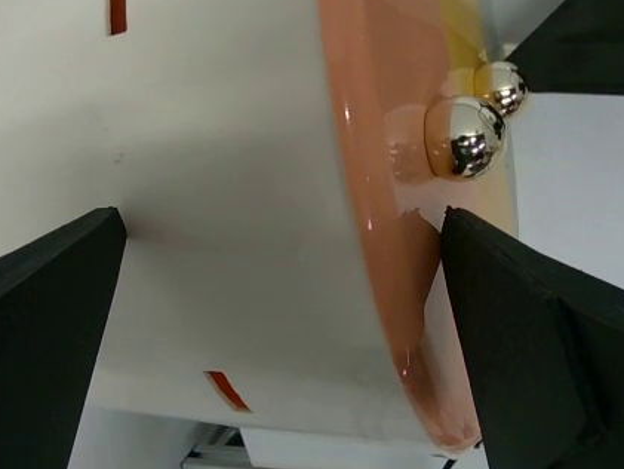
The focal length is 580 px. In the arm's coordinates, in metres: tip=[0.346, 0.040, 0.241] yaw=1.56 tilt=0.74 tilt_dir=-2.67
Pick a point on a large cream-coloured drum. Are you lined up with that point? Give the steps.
Large cream-coloured drum: at (211, 40)
Where the gripper would land if lowered straight down: (277, 221)
Offset right in the image ≈ -0.007 m
Offset up in the image ≈ 0.046 m
Image right, in the arm's axes = (cos(yaw), sin(yaw)) = (cos(1.56), sin(1.56)) = (0.011, 1.000)
Image up, in the arm's axes = (-sin(yaw), cos(yaw)) = (-1.000, 0.011)
Move = offset right × image right + offset up × image up = -0.007 × (0.011, 1.000) + 0.046 × (-1.000, 0.011) = (-0.046, -0.006) m
New position = tip + move = (0.346, 0.040) + (-0.046, -0.006) = (0.300, 0.034) m
Length of the move = √((-0.046)² + (-0.006)²) = 0.046 m
Lined up (within 0.02 m)? 0.046 ≥ 0.02, so no
